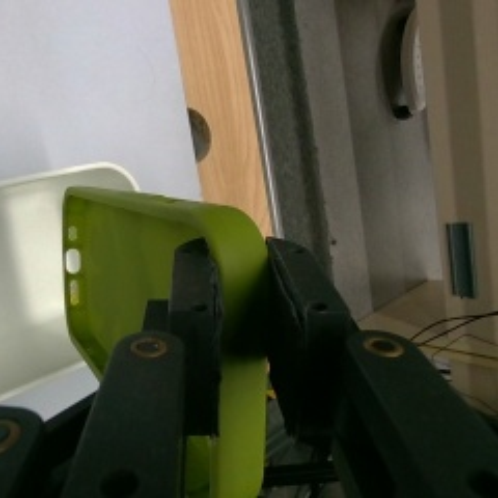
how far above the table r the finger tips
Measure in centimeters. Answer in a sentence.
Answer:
The drop is 21.8 cm.
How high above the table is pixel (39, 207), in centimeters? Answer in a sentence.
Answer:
Its height is 0.0 cm.
